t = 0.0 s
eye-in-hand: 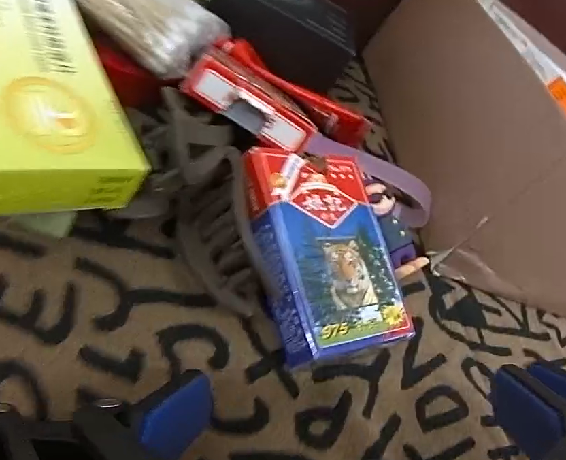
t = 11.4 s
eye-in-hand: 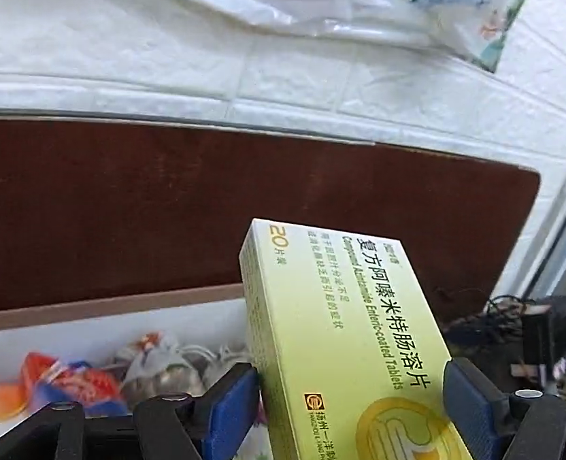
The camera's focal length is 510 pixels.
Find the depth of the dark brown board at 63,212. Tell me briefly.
289 mm, roughly.
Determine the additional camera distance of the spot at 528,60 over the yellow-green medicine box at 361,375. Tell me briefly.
409 mm farther.
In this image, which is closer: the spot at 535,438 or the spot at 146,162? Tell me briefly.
The spot at 535,438.
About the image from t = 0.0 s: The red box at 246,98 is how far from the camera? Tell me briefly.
Somewhere near 209 mm.
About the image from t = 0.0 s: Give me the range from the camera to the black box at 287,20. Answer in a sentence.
It's roughly 300 mm from the lens.
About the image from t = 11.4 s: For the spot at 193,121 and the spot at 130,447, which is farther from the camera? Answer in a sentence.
The spot at 193,121 is the more distant one.
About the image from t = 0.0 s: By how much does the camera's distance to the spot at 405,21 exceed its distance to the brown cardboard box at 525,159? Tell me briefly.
155 mm farther.
